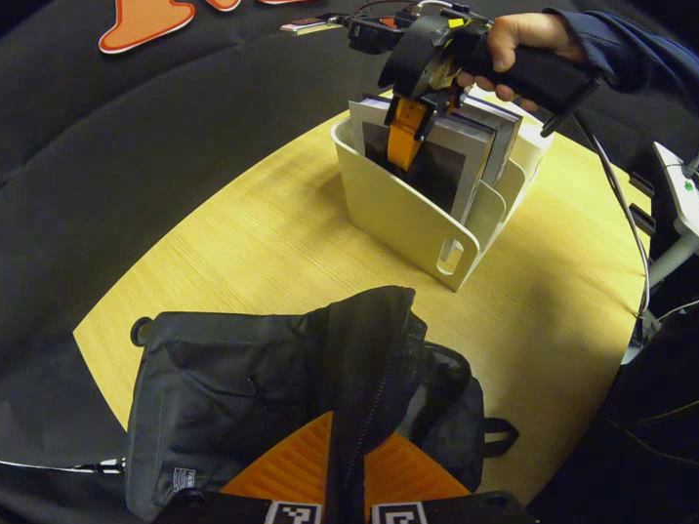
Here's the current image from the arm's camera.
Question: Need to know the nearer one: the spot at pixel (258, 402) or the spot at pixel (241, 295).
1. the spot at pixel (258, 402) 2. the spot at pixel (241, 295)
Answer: 1

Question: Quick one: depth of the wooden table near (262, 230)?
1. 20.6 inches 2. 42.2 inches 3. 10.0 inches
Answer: 1

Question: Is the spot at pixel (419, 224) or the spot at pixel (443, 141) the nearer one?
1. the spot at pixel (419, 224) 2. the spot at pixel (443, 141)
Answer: 2

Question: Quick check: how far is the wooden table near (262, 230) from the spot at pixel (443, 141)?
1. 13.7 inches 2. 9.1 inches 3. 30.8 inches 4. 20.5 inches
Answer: 1

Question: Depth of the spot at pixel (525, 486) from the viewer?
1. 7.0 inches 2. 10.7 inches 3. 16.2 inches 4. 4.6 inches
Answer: 2

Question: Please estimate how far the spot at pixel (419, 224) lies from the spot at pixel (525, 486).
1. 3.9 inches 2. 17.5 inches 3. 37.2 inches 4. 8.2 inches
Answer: 2

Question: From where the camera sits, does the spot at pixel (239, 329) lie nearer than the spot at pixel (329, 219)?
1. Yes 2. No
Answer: 1

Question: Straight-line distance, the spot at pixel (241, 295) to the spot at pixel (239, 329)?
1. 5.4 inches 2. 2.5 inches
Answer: 1

